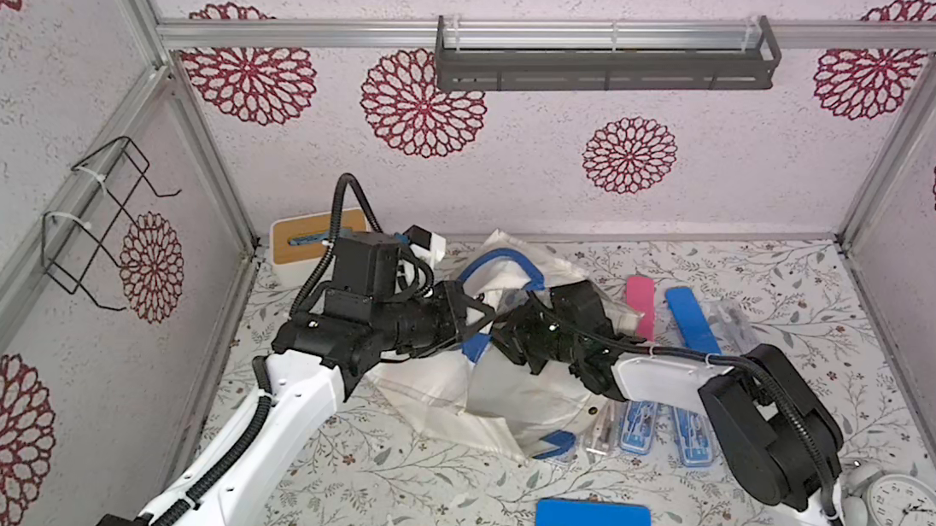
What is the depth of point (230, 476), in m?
0.46
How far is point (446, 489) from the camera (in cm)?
92.2
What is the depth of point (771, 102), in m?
1.07
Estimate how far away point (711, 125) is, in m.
1.10
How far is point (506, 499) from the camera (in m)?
0.92
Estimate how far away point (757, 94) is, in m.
1.05
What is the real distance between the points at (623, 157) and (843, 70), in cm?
37.3
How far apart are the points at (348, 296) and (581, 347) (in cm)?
32.1
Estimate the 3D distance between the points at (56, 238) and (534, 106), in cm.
69.8
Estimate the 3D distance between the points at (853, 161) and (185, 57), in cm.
114.6
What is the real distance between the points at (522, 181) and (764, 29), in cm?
47.4
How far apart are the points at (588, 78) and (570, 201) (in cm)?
35.2
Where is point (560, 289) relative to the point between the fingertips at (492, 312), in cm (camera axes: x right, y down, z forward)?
8.8, -2.9, 4.6
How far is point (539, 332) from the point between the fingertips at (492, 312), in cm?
12.0
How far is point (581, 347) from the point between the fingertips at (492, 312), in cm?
12.4
